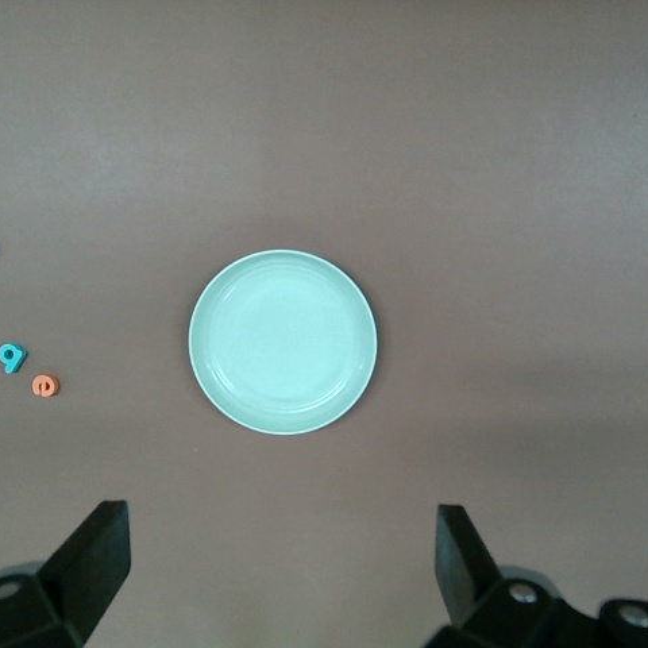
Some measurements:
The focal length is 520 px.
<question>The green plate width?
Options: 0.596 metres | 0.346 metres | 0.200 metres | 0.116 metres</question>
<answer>0.200 metres</answer>
